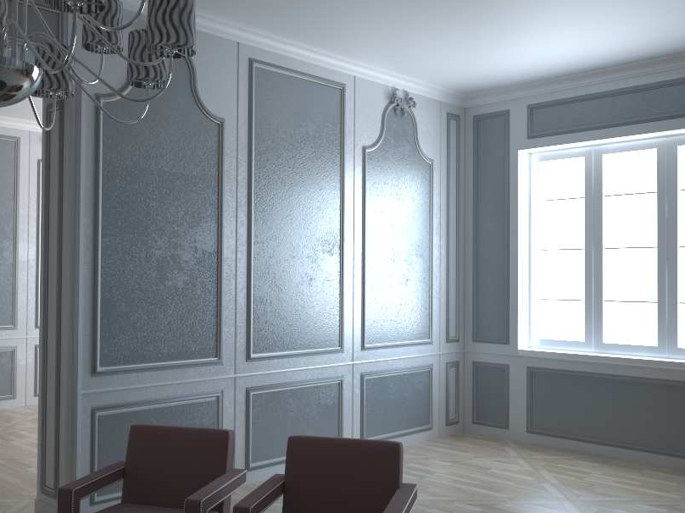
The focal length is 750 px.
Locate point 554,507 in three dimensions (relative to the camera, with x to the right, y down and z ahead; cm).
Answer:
(116, 137, 410)

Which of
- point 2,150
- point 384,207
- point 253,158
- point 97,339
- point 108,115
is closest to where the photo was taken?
point 108,115

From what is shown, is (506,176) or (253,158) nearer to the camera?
(253,158)

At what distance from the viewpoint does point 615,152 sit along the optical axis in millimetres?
5494

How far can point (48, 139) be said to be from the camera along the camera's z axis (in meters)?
3.89

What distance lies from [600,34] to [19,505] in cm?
432

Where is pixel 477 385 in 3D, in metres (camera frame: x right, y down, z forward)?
(1.09, 1.04, 6.06)

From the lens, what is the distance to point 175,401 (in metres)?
4.14

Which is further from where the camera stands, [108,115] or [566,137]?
[566,137]

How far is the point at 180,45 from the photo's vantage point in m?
1.77

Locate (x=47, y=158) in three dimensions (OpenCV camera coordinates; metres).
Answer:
(-1.53, -0.51, 3.89)

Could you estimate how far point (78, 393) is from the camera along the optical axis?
3.73m

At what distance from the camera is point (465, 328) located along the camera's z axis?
20.2 feet

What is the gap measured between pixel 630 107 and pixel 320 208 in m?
2.28

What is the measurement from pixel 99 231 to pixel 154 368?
80 cm

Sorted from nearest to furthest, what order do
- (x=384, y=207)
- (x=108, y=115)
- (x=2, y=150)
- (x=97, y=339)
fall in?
(x=108, y=115)
(x=97, y=339)
(x=384, y=207)
(x=2, y=150)

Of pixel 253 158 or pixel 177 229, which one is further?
pixel 253 158

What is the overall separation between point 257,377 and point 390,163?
191 cm

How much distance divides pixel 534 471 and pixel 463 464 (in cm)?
47

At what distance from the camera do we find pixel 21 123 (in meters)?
7.18

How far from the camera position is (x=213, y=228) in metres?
4.35

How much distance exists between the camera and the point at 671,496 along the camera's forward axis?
4.34 metres

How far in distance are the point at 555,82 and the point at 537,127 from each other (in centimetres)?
35
